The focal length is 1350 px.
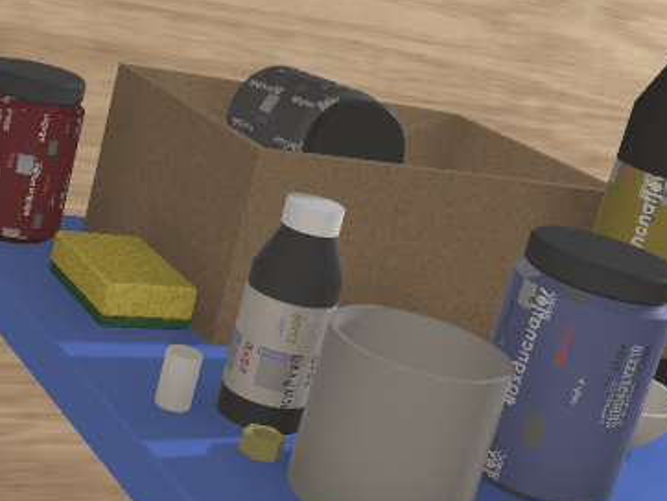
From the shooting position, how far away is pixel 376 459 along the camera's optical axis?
0.603 m

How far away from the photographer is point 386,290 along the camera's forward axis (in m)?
0.844

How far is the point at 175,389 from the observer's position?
0.681 meters

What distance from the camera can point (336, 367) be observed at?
61.2 cm

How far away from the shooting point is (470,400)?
0.601 metres

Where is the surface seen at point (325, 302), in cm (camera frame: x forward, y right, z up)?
(67.7, -0.4, -2.6)

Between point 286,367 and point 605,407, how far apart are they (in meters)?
0.158

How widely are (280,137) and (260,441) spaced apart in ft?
0.886

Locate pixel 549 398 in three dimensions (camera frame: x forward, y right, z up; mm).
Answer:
(676, 107, -73)

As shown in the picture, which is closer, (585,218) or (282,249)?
(282,249)

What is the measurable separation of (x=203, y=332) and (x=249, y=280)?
0.398ft

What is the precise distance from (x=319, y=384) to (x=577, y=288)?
139 mm

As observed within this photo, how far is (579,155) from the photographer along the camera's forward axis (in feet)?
5.580

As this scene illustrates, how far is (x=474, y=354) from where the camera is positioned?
66.5cm

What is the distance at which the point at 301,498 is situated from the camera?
0.628 m

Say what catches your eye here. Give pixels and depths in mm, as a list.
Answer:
- cap (177, 378): 679 mm
- mug (398, 424): 598 mm
- sponge (122, 280): 772 mm

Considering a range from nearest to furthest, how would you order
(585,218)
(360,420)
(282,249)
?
1. (360,420)
2. (282,249)
3. (585,218)
